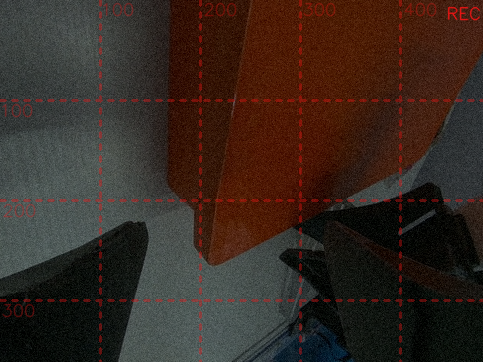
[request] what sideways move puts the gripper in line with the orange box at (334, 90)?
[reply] Right 6.1 cm
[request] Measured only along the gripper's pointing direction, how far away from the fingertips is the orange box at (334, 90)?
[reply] 8.8 cm
